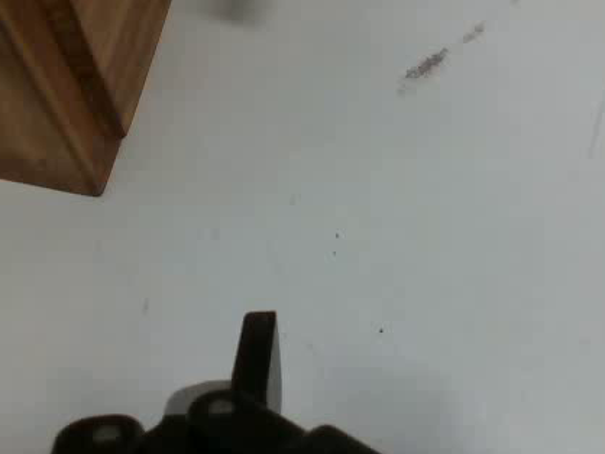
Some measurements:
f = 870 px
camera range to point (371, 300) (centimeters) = 31.9
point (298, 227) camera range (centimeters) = 32.9
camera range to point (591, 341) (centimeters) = 31.4
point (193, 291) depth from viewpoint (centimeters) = 31.9
